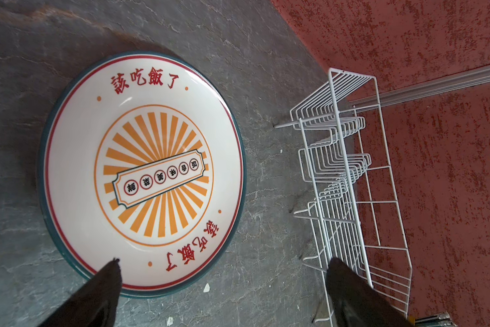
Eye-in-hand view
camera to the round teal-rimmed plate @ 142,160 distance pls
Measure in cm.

Its depth is about 20.6 cm.

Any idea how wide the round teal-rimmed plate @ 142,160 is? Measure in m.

0.200 m, roughly.

